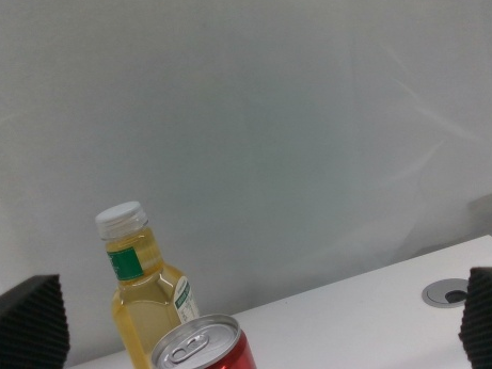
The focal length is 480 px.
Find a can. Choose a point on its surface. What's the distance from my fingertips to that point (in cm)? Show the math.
Where the fingertips would meet: at (272, 309), depth ≈ 11.9 cm
Can: at (202, 347), depth ≈ 27.0 cm
Ahead = object depth − fingertip depth = 27.0 − 11.9 = 15.1 cm
Right of the fingertips ≈ -3.0 cm
Down from the fingertips ≈ 6.2 cm
Distance = √(ahead² + right² + down²) = √(15.1² + (-3.0)² + 6.2²) = 16.6 cm
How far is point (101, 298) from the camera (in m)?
0.62
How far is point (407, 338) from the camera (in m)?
0.47
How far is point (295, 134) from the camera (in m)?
0.60
